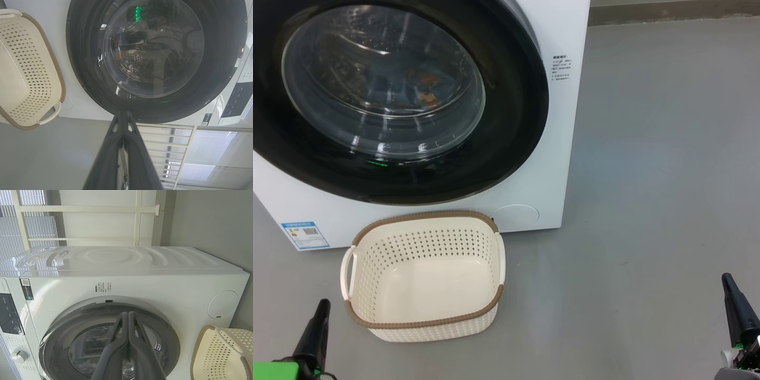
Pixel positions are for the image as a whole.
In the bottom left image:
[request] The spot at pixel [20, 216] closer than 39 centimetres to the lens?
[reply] nope
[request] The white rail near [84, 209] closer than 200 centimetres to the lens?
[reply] yep
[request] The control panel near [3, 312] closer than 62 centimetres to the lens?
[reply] yep
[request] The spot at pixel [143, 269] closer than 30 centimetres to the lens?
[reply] nope
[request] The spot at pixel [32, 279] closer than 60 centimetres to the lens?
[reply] yep
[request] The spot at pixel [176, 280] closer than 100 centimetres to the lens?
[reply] yep
